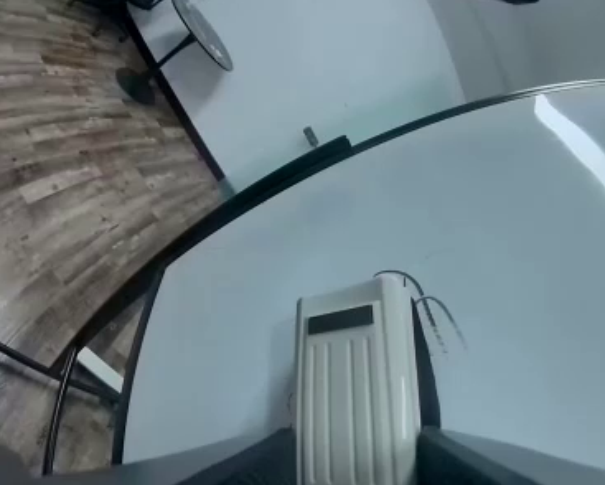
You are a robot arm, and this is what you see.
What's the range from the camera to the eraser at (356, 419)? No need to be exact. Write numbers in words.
Seventy-seven millimetres.

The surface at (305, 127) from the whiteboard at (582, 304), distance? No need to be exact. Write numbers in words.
Two thousand four hundred eleven millimetres.

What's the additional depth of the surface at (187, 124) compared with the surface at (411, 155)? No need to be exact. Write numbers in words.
Two thousand one hundred eighteen millimetres.

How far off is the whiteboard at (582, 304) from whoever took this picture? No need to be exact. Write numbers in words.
Seventy-four millimetres.

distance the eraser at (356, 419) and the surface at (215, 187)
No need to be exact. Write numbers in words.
Two thousand five hundred thirty-seven millimetres.

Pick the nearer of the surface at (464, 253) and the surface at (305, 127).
The surface at (464, 253).

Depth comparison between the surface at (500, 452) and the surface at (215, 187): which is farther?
The surface at (215, 187).

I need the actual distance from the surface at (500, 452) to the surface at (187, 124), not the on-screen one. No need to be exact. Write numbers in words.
Two thousand eight hundred fifty-eight millimetres.

